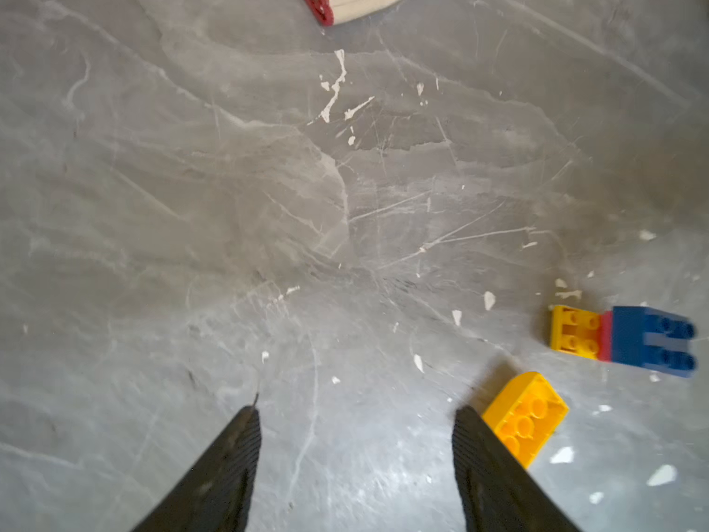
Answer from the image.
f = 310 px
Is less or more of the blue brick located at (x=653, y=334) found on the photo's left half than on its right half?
Less
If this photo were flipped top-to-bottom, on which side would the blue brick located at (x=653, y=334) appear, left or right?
Right
